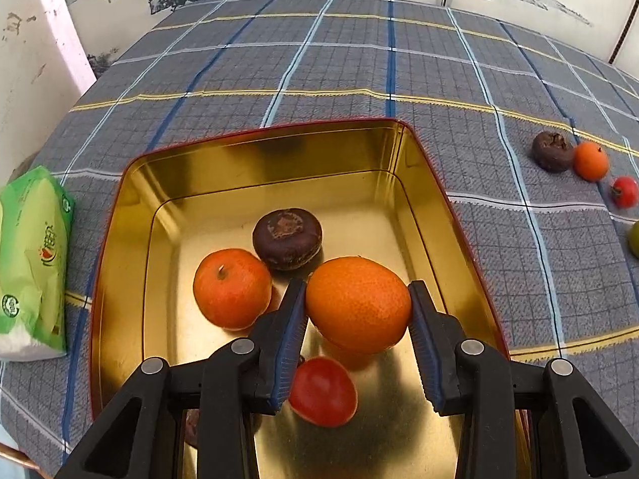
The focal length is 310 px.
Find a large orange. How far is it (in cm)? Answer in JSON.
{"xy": [358, 303], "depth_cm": 9.6}
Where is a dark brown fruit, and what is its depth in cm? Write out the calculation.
Pixel: (287, 238)
Edges: (268, 213), (309, 263)
Size in pixels = √((309 − 268)² + (263 − 213)²) = 65 px
Physical size ≈ 3.5 cm
Depth = focal length × physical size ÷ size in pixels = 310 × 3.5 ÷ 65 = 16.7 cm
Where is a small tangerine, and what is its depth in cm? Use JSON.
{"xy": [232, 288], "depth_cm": 13.0}
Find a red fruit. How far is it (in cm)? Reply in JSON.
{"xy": [323, 391], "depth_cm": 11.1}
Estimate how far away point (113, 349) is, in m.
0.105
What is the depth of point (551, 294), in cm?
16.9
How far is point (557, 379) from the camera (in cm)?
5.8
